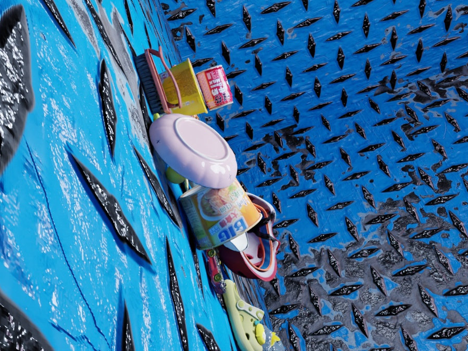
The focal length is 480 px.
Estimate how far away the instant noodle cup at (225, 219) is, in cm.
96.5
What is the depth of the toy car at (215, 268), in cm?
101.2
